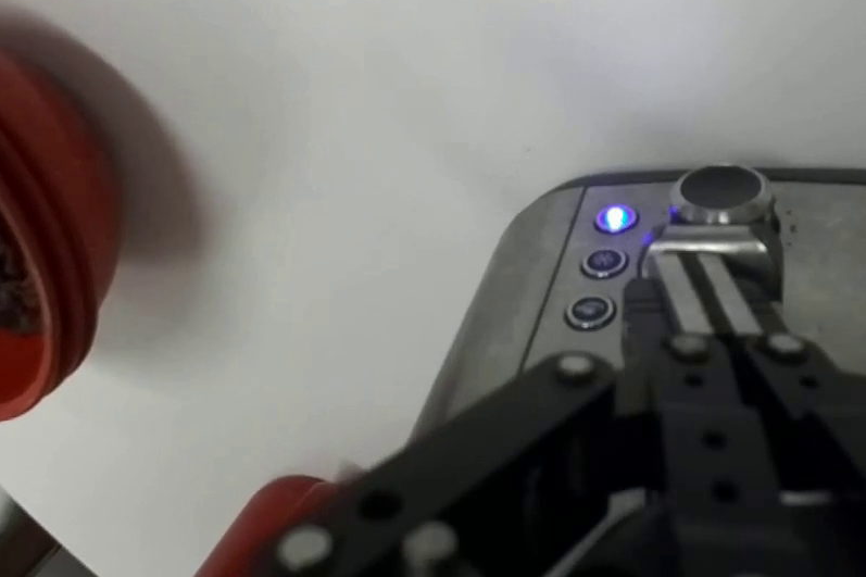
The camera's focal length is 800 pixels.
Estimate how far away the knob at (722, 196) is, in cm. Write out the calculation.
Physical size ≈ 2.4 cm
Opposite edges: (670, 196), (772, 196)
Size in pixels = 772 - 670 = 102 px
Distance = focal length × physical size / size in pixels = 800 × 2.4 / 102 = 18.8 cm
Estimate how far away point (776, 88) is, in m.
0.224
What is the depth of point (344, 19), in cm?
25.3
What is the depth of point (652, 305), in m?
0.160
